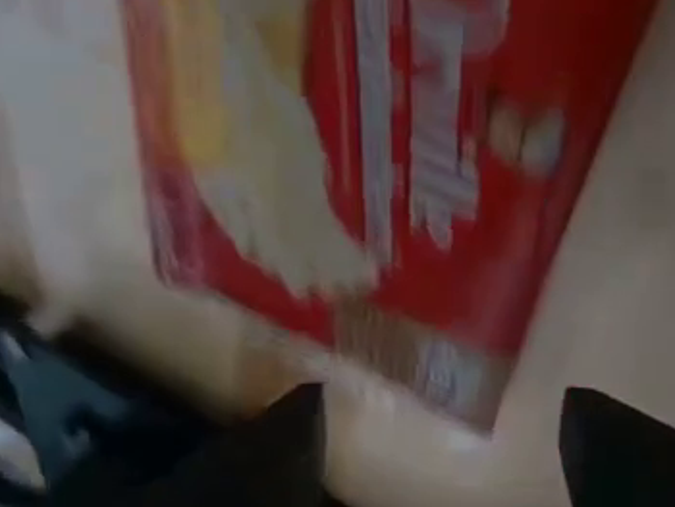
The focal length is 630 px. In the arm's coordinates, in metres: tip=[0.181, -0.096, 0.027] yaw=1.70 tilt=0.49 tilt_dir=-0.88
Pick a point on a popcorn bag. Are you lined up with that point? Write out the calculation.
Popcorn bag: at (375, 87)
Going straight down, the gripper lands at: (507, 310)
Error right in the image ≈ -0.027 m
Error up in the image ≈ 0.047 m
Image right, in the arm's axes = (cos(yaw), sin(yaw)) = (cos(1.70), sin(1.70)) = (-0.129, 0.992)
Image up, in the arm's axes = (-sin(yaw), cos(yaw)) = (-0.992, -0.129)
Move = error right × image right + error up × image up = -0.027 × (-0.129, 0.992) + 0.047 × (-0.992, -0.129) = (-0.043, -0.033) m
New position = tip + move = (0.181, -0.096) + (-0.043, -0.033) = (0.138, -0.129) m
Length of the move = √((-0.043)² + (-0.033)²) = 0.054 m
Lined up (within 0.02 m)? 0.054 ≥ 0.02, so no
